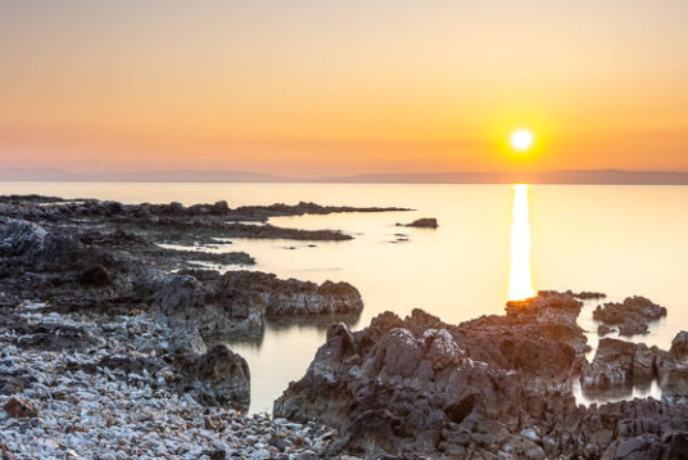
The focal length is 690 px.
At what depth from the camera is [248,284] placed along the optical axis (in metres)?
29.4

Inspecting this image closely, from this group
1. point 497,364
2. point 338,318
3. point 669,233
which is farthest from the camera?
point 669,233

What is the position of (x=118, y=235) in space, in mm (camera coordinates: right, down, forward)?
(-17647, 501, 55023)

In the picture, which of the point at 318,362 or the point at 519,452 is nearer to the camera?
the point at 519,452

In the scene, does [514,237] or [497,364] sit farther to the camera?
[514,237]

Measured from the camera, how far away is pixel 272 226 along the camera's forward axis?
251ft

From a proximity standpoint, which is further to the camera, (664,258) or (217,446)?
(664,258)

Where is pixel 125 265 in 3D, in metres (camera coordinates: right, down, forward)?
(-9.84, 1.62, 31.58)

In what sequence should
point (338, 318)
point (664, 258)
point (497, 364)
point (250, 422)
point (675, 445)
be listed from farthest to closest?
point (664, 258) → point (338, 318) → point (497, 364) → point (250, 422) → point (675, 445)

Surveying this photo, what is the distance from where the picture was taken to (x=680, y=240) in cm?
6286

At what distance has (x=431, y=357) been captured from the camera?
17.0 m

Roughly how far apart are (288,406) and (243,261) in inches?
1276

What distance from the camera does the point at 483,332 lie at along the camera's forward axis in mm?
21690

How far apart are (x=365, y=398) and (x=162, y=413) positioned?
4237mm

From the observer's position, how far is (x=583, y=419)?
14514 mm

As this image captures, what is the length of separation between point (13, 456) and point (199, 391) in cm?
628

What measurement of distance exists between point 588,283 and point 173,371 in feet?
99.0

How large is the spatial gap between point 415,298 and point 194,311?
1432cm

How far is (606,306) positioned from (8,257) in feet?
92.5

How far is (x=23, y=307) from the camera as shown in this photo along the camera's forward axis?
23.1 metres

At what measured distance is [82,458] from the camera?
1080 cm

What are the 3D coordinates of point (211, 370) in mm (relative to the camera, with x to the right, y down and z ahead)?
(-3252, 3484, 17152)

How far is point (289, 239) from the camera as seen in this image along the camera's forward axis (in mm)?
67299
